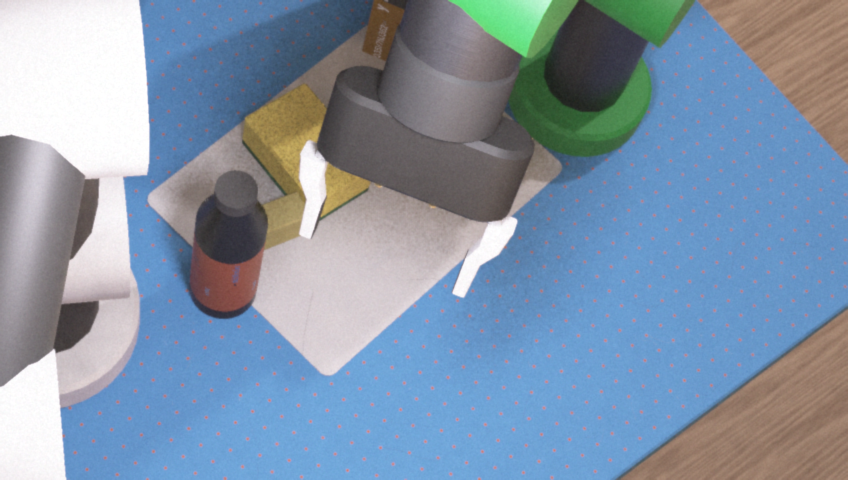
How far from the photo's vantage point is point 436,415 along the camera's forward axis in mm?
1287

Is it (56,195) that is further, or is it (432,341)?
(432,341)

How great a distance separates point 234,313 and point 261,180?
0.406ft

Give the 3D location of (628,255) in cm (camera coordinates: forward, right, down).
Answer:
(137.8, 16.9, 1.3)

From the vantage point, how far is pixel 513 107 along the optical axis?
1411 millimetres

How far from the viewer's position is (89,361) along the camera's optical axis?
1.224m

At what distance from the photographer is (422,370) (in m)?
1.302

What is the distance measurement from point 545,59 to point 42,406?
0.729 m

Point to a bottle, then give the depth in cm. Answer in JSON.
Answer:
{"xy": [228, 247], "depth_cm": 118.7}

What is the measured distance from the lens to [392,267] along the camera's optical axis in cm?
133.6

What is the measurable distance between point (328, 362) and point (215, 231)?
0.545ft

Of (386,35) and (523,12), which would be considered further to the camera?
(386,35)

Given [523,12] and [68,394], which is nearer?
[523,12]

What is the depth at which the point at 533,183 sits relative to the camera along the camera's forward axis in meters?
1.393

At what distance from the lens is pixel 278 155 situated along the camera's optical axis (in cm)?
131.9

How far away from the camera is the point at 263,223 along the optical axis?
119.7 cm

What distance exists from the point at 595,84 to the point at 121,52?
634mm

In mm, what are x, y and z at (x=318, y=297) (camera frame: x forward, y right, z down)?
(1314, -83, 45)
